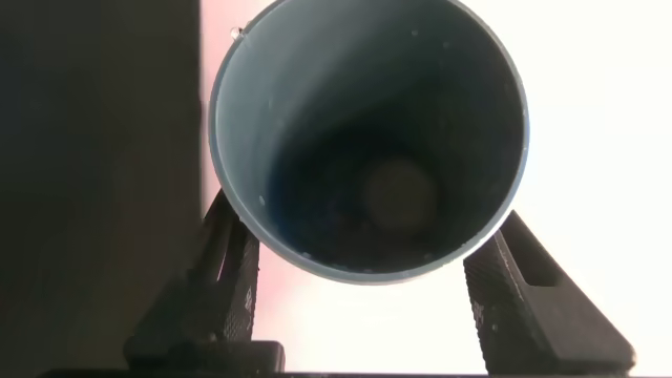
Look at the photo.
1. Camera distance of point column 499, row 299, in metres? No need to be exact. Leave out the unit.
0.08
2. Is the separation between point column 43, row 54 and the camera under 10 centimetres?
no
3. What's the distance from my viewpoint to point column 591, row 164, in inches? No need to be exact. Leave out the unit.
14
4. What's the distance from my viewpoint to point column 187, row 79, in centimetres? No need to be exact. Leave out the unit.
38
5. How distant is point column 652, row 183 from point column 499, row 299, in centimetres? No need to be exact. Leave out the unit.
42
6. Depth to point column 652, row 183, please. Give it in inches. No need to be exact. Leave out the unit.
14
